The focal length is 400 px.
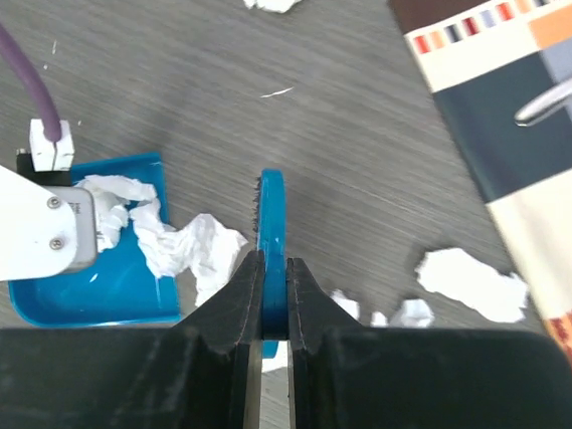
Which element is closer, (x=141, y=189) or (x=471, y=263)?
(x=471, y=263)

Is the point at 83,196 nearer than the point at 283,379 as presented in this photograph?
Yes

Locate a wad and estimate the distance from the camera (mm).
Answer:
(196,250), 296 mm

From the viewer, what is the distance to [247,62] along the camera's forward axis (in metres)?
0.308

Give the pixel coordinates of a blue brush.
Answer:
(273, 213)

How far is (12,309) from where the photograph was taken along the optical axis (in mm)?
302

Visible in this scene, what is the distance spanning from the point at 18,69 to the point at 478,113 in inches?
11.34

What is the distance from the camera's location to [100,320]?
289 mm

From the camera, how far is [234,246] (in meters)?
0.288

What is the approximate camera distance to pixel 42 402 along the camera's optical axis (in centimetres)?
3.0

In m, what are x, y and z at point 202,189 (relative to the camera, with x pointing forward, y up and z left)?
(0.302, 0.019, 0.064)

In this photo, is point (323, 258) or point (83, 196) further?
point (323, 258)

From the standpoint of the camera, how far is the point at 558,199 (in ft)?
0.947

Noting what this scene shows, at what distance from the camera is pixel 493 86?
0.976 feet

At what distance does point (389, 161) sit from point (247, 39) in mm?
146

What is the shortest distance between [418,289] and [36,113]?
1.079 feet

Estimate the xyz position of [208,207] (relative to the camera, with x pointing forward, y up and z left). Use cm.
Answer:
(30.1, 0.5, 5.9)

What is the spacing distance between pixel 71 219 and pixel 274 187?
0.354 ft

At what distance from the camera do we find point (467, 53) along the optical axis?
0.300m
